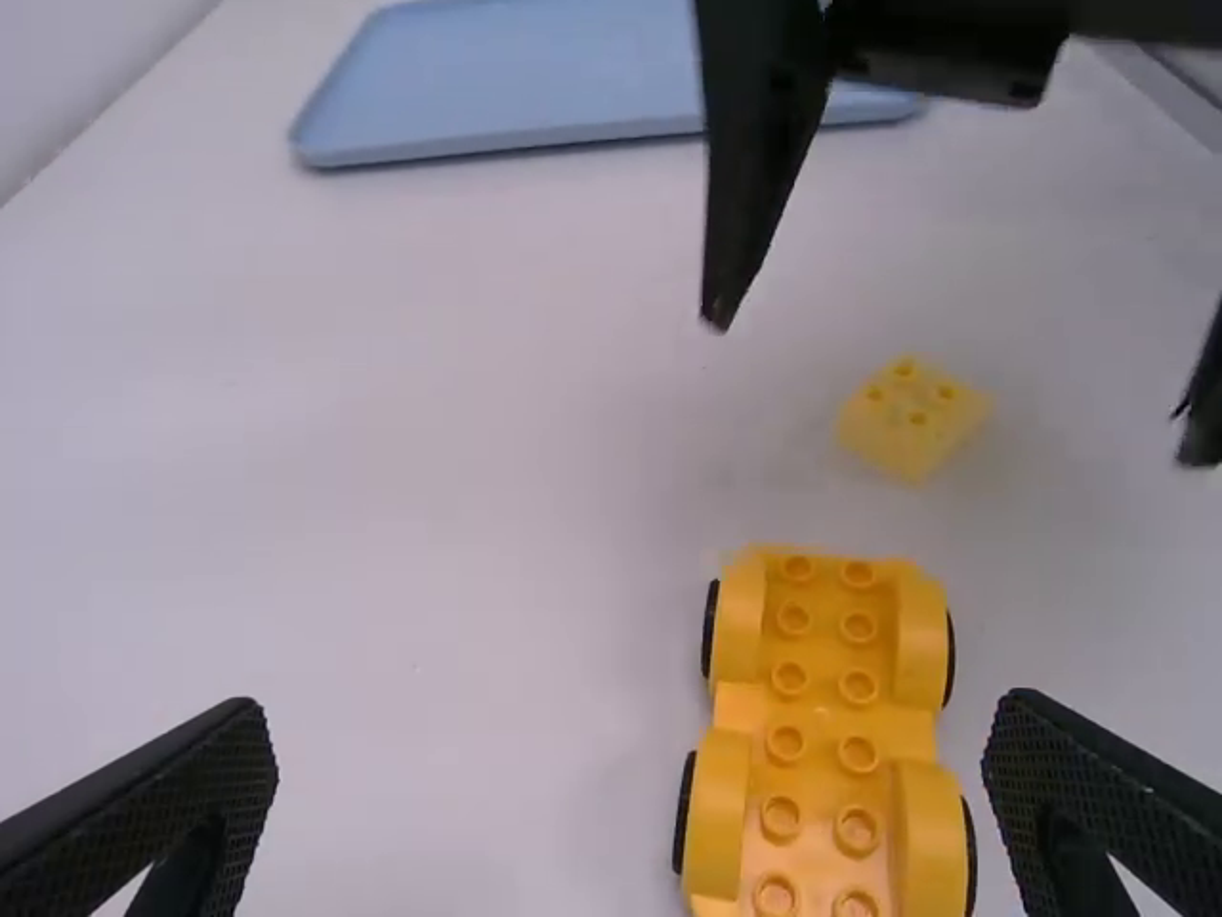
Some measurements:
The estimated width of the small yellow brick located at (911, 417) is 3.8 cm.
